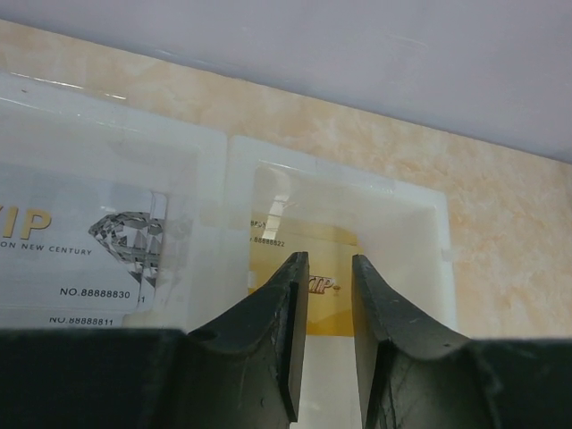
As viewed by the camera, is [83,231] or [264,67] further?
[264,67]

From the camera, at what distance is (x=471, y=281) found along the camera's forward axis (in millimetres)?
309

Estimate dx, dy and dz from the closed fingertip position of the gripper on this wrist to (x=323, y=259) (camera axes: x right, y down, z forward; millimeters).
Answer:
(5, 6, 72)

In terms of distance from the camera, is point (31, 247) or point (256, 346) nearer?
point (256, 346)

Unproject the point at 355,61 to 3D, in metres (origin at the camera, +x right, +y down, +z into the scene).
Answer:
(0.046, -0.102, 0.252)

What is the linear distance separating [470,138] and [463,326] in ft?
0.593

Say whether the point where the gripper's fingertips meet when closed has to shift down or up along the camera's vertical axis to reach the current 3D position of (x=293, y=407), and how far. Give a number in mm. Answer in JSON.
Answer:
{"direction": "down", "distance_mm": 41}

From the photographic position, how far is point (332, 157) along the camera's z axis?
0.275 m

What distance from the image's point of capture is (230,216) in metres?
0.144

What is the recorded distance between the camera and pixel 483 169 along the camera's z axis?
0.356 meters

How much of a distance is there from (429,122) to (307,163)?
21.4 cm

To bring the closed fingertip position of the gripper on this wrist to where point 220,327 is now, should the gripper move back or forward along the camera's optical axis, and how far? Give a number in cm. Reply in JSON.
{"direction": "back", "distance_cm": 6.8}

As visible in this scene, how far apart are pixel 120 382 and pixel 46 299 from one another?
0.493 ft

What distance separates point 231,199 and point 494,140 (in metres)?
0.342

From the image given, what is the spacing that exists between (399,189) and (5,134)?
0.159 meters

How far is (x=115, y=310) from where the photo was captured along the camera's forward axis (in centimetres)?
16.8

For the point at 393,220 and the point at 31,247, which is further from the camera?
the point at 393,220

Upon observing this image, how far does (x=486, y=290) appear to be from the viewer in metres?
0.314

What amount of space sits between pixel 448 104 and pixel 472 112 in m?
0.031

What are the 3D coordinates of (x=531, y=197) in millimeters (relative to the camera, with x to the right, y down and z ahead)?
(261, -19, 384)

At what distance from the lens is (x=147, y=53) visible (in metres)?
0.233

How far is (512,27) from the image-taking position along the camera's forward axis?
0.746 feet

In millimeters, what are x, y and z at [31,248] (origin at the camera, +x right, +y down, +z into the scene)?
(-97, 13, 158)

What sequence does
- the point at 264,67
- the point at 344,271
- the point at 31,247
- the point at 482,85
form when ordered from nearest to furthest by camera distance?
1. the point at 31,247
2. the point at 344,271
3. the point at 264,67
4. the point at 482,85

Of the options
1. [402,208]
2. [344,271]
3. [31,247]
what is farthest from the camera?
[344,271]

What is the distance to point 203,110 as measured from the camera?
237 mm

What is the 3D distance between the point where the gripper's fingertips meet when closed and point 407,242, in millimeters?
76
